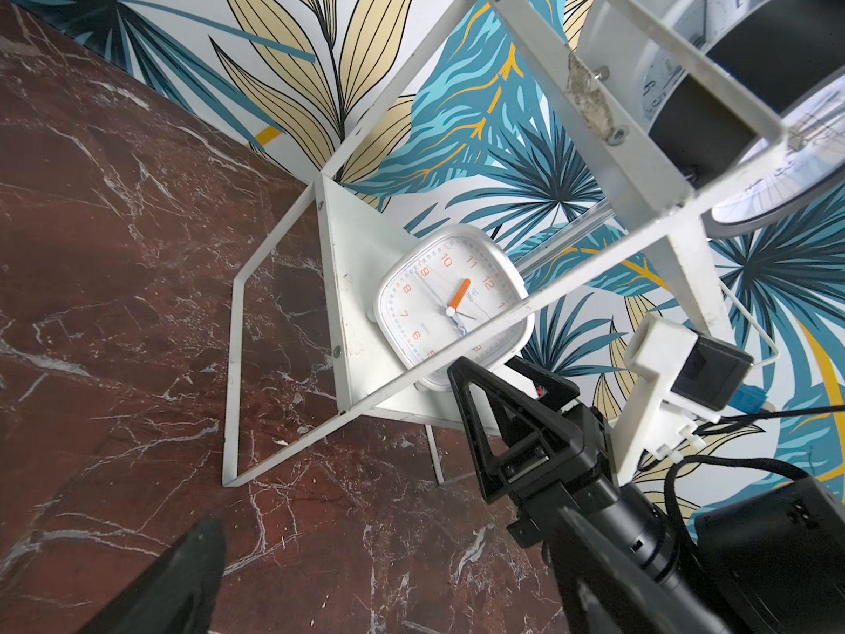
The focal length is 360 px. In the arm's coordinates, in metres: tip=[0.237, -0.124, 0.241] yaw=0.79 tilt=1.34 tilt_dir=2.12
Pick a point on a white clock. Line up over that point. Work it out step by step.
White clock: pixel (455, 281)
Spot straight below the gripper: (106, 622)
Error right in the image ≈ 0.074 m
Error up in the image ≈ 0.162 m
Image right, in the arm's axes = (cos(yaw), sin(yaw)) = (cos(0.79), sin(0.79)) = (0.704, 0.710)
Image up, in the arm's axes = (-sin(yaw), cos(yaw)) = (-0.710, 0.704)
Move = error right × image right + error up × image up = 0.074 × (0.704, 0.710) + 0.162 × (-0.710, 0.704) = (-0.063, 0.167) m
Target = tip + move = (0.237, -0.124) + (-0.063, 0.167) = (0.174, 0.043) m
Length of the move = √((-0.063)² + 0.167²) = 0.178 m
Lined up already (within 0.02 m)? 0.178 ≥ 0.02, so no
